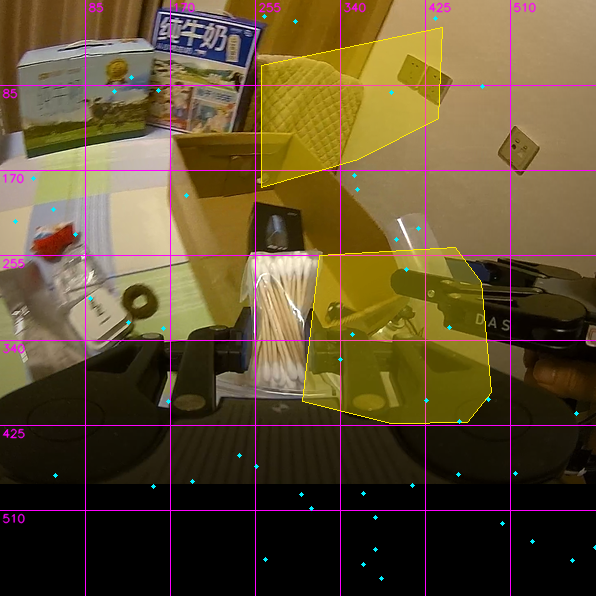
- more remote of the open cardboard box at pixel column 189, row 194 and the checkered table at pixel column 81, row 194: The checkered table.
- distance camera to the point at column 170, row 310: 35.5 centimetres.
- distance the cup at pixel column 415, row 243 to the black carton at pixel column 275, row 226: 25.5 centimetres.
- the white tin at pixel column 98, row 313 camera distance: 28.4 centimetres.
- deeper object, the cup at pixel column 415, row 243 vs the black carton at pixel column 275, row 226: The black carton.
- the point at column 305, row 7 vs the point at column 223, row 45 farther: The point at column 305, row 7.
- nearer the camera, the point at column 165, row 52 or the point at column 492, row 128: The point at column 165, row 52.
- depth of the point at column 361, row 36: 76.7 centimetres.
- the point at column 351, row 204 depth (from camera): 42.4 centimetres.
